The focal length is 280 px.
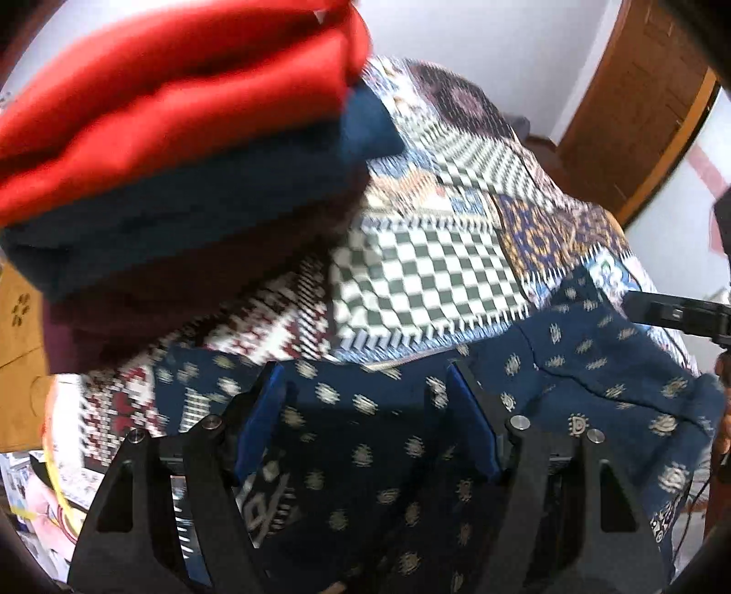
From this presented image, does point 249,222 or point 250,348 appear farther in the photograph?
point 250,348

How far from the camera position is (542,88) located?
1.217 meters

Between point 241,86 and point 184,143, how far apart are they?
2.5 centimetres

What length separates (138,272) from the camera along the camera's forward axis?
0.380 feet

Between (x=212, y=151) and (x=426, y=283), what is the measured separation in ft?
0.668

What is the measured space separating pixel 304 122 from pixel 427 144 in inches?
12.56

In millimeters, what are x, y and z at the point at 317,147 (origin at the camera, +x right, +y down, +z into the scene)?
(-21, -64, 107)

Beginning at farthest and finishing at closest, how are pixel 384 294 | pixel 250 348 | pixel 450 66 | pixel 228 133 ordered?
pixel 450 66 → pixel 384 294 → pixel 250 348 → pixel 228 133

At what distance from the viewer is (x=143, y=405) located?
0.145 m

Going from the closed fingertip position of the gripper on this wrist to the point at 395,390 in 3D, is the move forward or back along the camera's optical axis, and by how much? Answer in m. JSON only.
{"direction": "forward", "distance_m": 0.030}

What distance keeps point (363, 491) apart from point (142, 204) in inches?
6.66

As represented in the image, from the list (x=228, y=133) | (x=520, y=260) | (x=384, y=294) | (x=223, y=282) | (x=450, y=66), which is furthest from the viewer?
(x=450, y=66)

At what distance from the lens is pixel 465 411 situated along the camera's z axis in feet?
0.291

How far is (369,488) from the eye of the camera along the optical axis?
4.78 inches

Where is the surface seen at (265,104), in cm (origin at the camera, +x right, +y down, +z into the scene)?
(-3.3, -6.2, 7.1)

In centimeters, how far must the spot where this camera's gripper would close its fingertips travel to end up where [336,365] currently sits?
4.5

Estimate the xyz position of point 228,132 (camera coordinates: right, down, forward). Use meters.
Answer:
(-0.046, -0.054, 0.073)

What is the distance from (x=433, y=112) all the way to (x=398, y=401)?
1.570 feet

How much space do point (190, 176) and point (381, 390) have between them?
14.8 centimetres

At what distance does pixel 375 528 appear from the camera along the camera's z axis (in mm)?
110

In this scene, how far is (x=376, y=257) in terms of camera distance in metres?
0.242

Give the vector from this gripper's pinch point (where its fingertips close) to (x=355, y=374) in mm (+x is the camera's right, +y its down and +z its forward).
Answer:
(-7, 13, 36)

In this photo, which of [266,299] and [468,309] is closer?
[266,299]

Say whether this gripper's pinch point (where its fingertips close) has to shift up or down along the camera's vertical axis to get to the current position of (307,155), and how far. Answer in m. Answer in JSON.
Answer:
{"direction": "up", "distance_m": 0.095}

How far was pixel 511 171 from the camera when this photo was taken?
42.8 centimetres

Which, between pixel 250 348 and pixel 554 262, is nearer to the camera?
pixel 250 348

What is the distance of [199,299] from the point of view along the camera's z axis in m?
0.151
